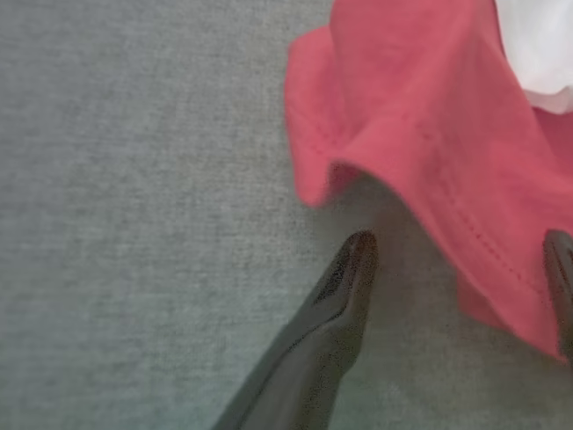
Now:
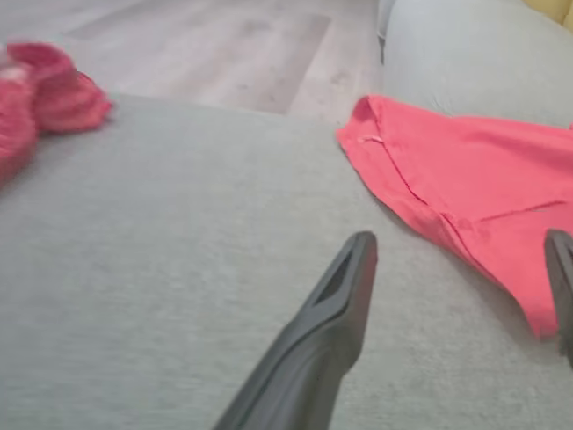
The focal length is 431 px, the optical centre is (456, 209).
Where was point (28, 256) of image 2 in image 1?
out of view
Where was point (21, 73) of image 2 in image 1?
out of view
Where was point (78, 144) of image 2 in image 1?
out of view
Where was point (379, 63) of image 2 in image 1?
out of view
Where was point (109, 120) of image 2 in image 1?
out of view
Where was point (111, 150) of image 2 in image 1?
out of view
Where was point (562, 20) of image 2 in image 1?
out of view
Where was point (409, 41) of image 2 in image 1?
out of view
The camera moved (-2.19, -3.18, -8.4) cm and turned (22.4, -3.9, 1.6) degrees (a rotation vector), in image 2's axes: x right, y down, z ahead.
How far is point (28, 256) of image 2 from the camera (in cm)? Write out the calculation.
Same point in image 1: out of view, so can't triangulate
Depth by eye ≈ 18.8 cm
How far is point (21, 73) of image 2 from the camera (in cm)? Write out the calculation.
Same point in image 1: out of view, so can't triangulate
Depth by eye ≈ 26.9 cm
